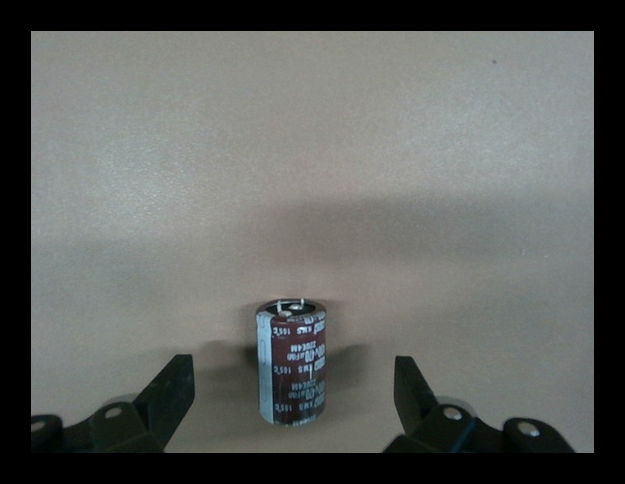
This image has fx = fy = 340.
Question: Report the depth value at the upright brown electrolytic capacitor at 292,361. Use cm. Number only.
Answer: 13.5

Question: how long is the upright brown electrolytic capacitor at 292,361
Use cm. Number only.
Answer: 5.3

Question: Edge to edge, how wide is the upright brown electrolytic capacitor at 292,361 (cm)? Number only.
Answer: 2.9

